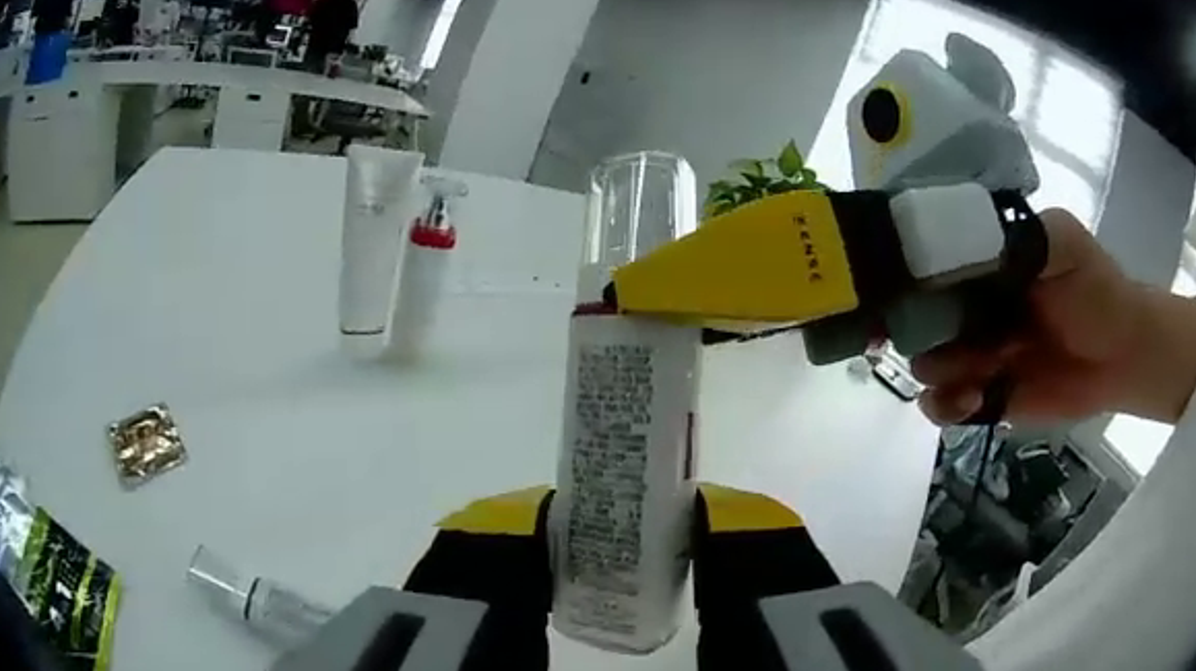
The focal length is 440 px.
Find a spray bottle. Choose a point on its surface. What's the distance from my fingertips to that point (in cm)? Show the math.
Where the fingertips would meet: pixel (607, 458), depth: about 12.4 cm
Spray bottle: pixel (622, 469), depth: about 9.5 cm
Forward = object depth - fingertip depth = 9.5 - 12.4 = -2.9 cm
Right of the fingertips: about 0.4 cm
Down from the fingertips: about -0.9 cm
Total distance = sqrt(forward^2 + right^2 + down^2) = sqrt((-2.9)^2 + 0.4^2 + (-0.9)^2) = 3.1 cm
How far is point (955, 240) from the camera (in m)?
0.089
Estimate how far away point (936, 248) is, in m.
0.090
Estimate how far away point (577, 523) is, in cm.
9.4
